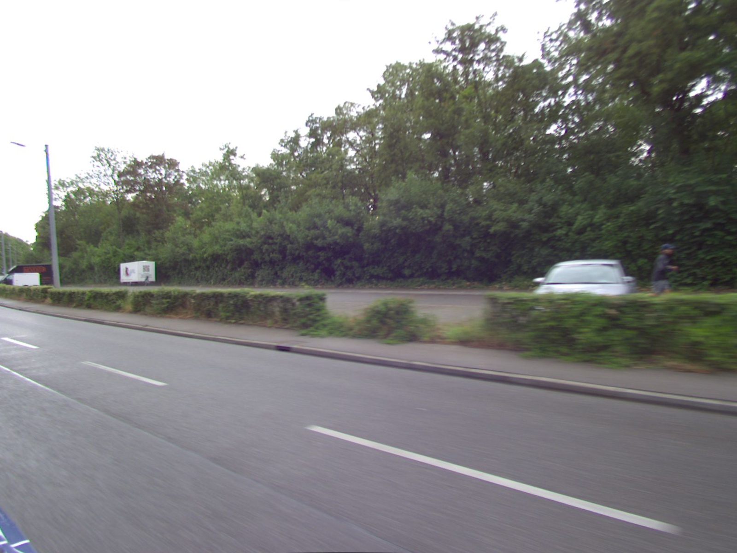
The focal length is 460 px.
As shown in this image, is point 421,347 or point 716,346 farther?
point 421,347

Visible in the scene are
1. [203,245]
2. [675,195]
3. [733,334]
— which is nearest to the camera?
[733,334]

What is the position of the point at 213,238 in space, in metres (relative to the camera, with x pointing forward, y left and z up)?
(44.09, 15.18, 3.58)

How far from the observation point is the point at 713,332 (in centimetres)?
639

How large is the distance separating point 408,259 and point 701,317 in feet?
83.2

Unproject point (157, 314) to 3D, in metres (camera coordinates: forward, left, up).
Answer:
(16.20, 7.59, -1.34)

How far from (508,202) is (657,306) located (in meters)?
20.0

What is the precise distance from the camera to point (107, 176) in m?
65.0

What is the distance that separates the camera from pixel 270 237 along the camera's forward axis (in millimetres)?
37456

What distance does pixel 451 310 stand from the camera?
585 inches

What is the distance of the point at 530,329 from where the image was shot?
804cm

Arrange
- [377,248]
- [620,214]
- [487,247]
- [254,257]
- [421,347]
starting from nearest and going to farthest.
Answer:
[421,347] < [620,214] < [487,247] < [377,248] < [254,257]

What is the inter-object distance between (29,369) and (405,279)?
29393 mm

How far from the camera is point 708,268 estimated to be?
66.9 ft

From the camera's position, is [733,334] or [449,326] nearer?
[733,334]

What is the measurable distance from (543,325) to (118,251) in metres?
67.2

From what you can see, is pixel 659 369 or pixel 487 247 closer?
pixel 659 369

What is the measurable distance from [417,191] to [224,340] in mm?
19260

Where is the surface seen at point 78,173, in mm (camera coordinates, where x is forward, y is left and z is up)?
(61665, 40124, 13819)

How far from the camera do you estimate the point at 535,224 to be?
79.0 feet

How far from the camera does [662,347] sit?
692cm

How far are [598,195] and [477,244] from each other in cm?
649

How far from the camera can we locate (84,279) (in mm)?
70799
